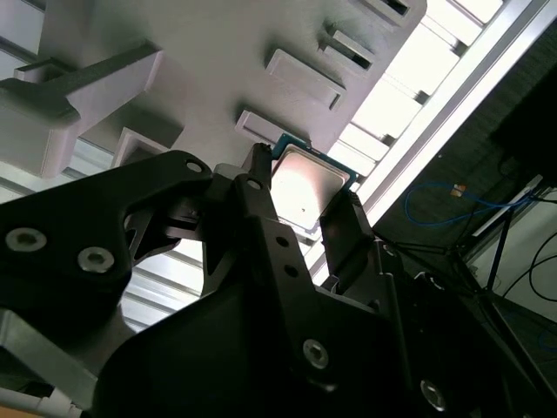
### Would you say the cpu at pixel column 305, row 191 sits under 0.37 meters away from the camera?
yep

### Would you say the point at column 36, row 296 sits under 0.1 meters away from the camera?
yep

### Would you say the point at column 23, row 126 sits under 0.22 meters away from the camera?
yep

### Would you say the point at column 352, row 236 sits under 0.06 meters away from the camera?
nope

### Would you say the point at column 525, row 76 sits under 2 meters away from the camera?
yep

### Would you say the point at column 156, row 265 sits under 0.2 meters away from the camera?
nope

